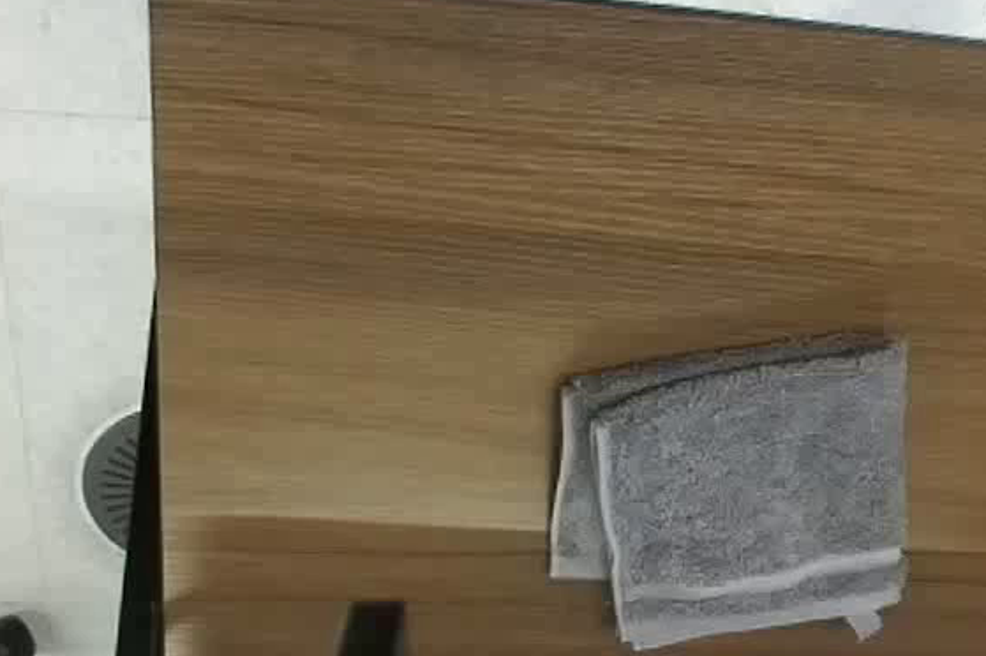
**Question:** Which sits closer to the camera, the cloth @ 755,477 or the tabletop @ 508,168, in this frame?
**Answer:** tabletop

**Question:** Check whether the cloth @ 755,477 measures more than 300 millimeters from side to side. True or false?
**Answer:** False

